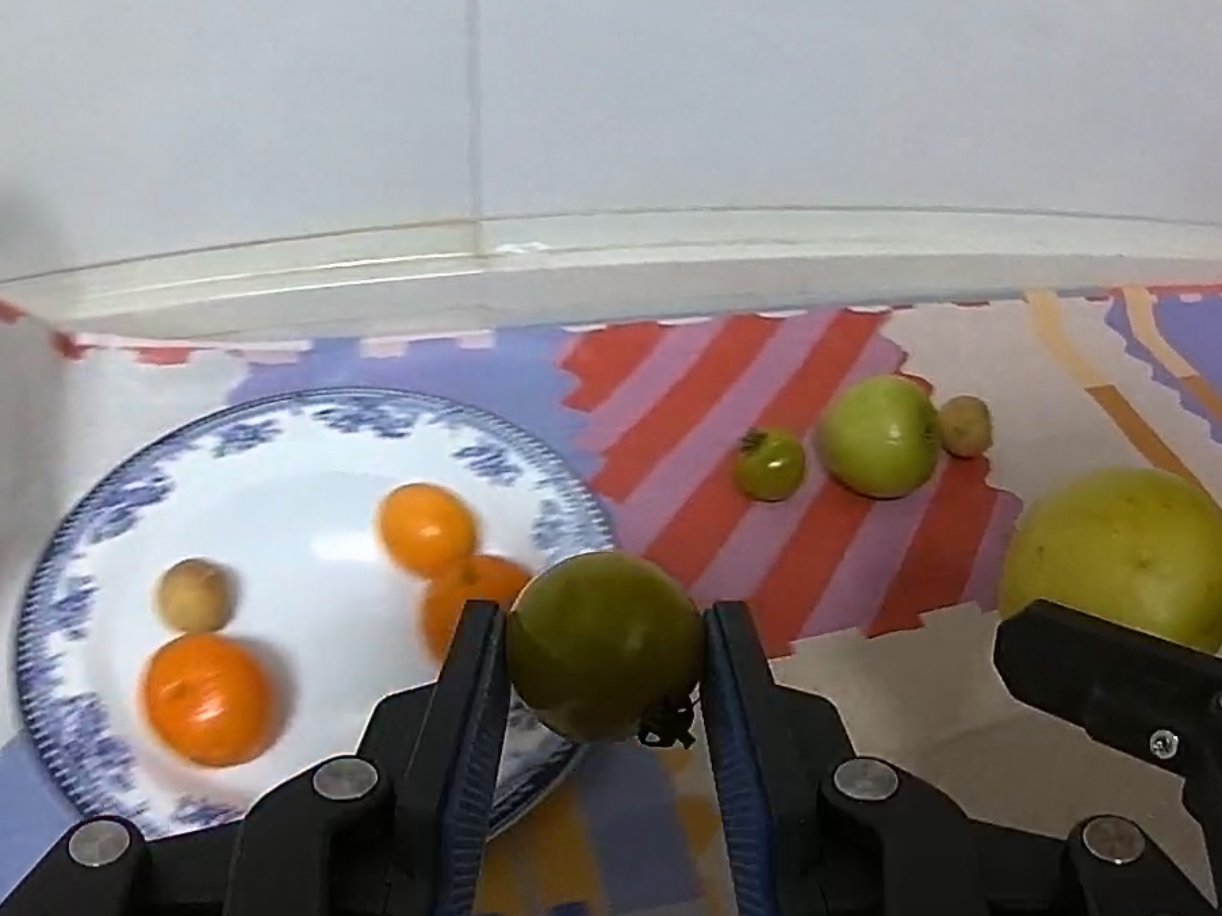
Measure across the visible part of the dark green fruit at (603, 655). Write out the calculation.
Physical span: about 2.8 cm
Endpoints: (600, 740), (609, 549)
Apparent span = sqrt((609 - 600)^2 + (740 - 549)^2) = 191 px
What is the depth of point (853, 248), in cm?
41.3
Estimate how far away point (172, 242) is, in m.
0.345
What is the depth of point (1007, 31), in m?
0.358
